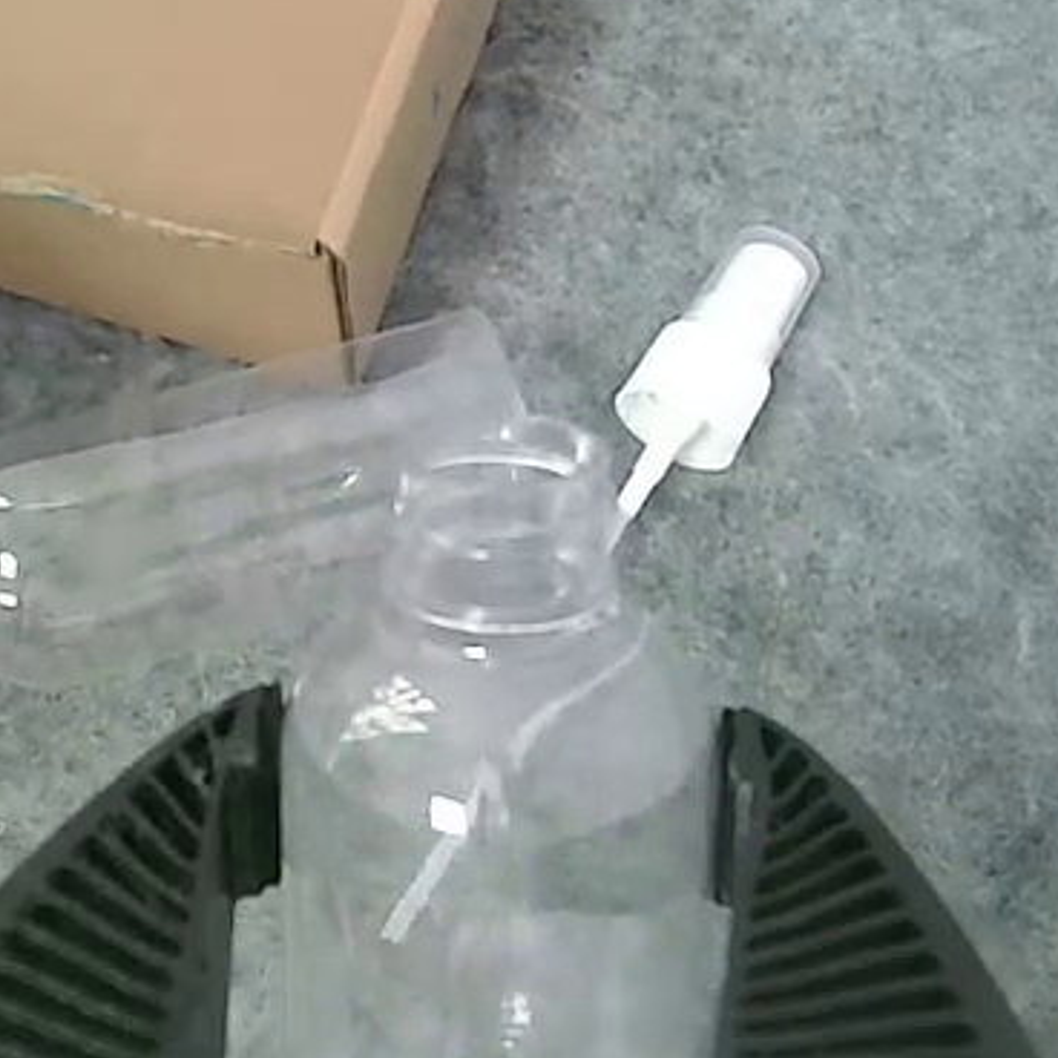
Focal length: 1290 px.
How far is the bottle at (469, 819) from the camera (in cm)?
12.7
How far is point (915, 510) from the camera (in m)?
0.241
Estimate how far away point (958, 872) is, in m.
0.223
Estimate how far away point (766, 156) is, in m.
0.264
